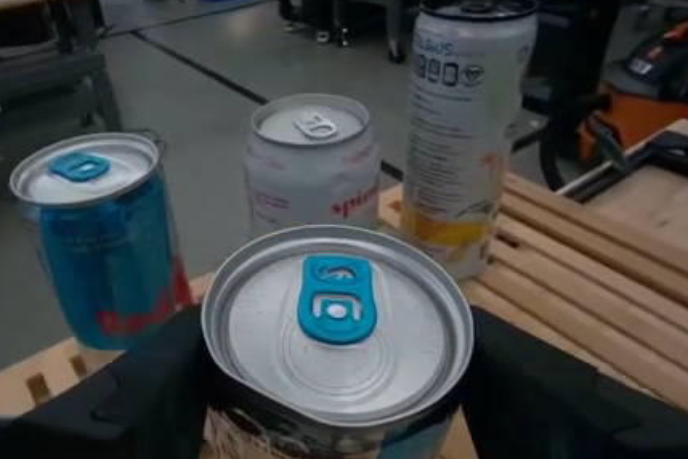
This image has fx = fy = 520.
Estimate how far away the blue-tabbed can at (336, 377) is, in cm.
8.5
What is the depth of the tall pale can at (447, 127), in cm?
26.0
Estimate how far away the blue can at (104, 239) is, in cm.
18.0
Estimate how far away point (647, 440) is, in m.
0.06
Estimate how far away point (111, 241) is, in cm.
17.5
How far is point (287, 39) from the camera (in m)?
4.16
